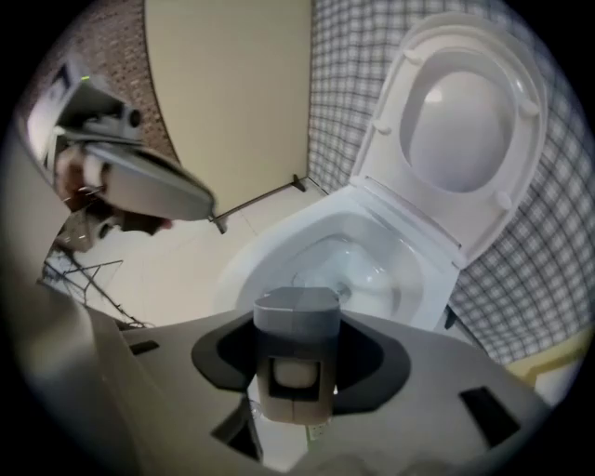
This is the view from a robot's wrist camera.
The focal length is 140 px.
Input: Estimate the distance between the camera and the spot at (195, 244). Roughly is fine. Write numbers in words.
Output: seventy-seven centimetres
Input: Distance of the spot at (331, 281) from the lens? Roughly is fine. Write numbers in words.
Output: forty-seven centimetres
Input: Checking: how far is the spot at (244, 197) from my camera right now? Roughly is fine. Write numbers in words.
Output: ninety-three centimetres
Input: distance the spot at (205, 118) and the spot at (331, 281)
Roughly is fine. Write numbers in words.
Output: ninety-three centimetres
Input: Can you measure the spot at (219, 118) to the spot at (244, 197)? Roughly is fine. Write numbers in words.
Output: fifty-one centimetres
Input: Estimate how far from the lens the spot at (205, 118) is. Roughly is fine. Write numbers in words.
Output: forty-nine centimetres
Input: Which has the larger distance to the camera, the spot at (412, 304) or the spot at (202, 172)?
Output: the spot at (202, 172)
